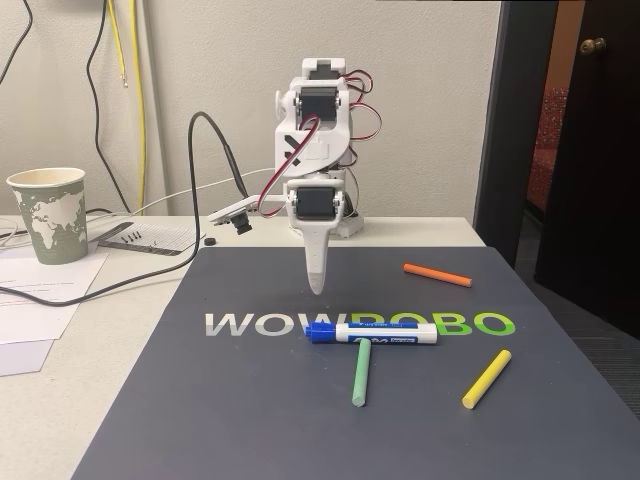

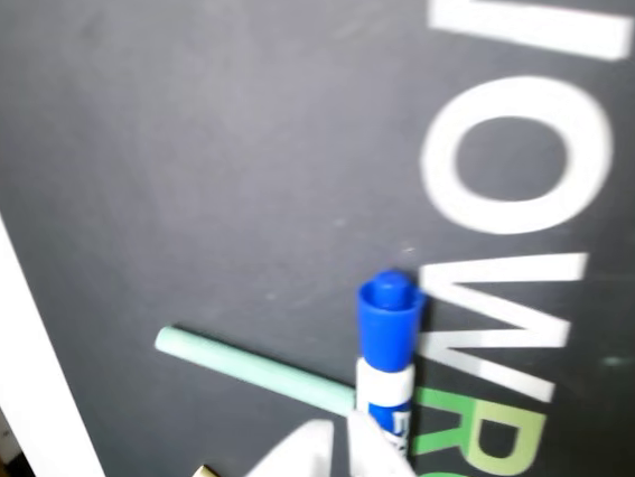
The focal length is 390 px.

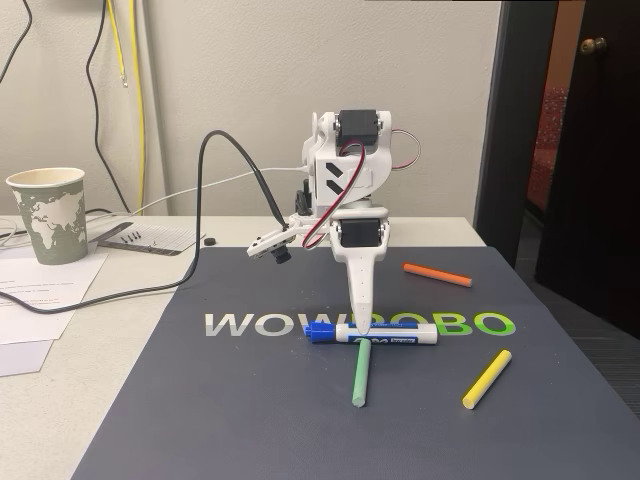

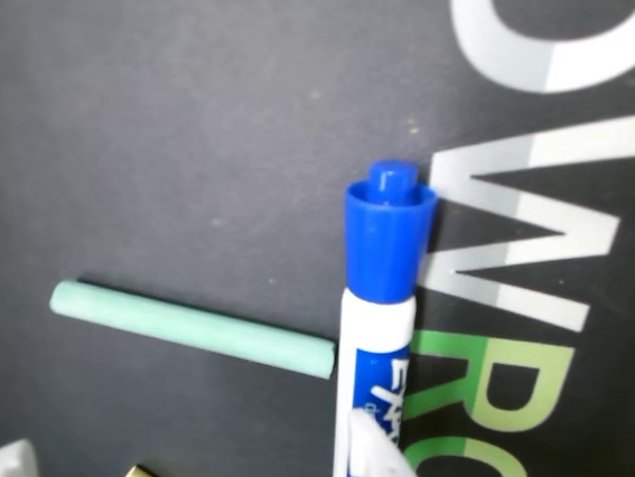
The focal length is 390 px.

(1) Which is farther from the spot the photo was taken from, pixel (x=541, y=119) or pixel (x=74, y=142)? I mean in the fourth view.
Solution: pixel (x=74, y=142)
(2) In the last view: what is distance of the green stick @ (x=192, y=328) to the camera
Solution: roughly 10.7 centimeters
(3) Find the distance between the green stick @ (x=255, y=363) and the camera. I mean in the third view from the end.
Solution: roughly 14.6 centimeters
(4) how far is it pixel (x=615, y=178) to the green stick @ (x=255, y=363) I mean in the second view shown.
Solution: roughly 12.4 centimeters
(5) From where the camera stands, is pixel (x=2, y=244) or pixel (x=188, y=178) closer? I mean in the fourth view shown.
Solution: pixel (x=188, y=178)
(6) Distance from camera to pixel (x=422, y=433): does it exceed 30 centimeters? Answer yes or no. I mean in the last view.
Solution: no
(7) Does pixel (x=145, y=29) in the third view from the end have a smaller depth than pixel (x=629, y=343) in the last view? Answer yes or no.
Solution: no
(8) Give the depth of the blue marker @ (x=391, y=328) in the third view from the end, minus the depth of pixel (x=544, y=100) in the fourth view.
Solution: 3.0 centimeters
